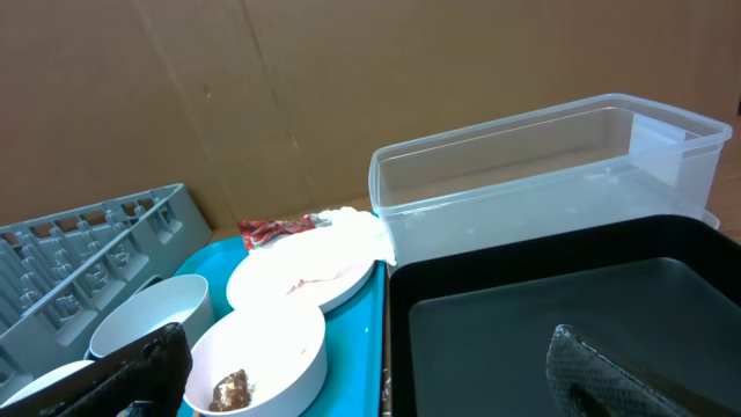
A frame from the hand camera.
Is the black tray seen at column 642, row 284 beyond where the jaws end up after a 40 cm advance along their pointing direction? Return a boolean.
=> False
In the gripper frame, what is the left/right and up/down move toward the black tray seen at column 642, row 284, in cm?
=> Right 23.4 cm, then down 12.1 cm.
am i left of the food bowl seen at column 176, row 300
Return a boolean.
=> False
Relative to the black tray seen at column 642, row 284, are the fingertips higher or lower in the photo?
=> Lower.
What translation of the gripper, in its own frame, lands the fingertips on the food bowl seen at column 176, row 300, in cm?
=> Left 23.0 cm, then down 21.7 cm, then forward 28.8 cm.
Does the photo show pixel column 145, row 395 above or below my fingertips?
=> Below.
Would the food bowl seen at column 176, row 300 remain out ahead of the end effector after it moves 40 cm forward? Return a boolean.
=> False
